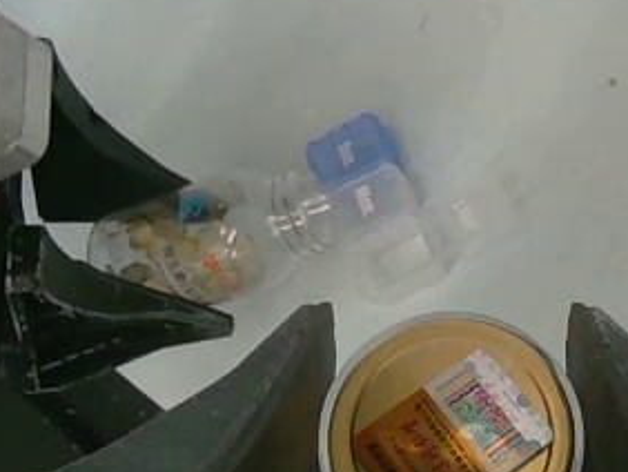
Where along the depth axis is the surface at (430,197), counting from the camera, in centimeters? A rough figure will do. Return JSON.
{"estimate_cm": 41}
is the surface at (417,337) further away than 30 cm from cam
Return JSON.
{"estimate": false}
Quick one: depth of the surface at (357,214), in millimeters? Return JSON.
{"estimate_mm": 401}
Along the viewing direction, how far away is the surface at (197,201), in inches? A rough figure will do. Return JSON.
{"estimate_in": 14}
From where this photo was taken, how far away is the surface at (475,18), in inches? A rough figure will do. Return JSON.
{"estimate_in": 17}
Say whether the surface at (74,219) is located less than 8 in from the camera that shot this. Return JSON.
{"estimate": false}
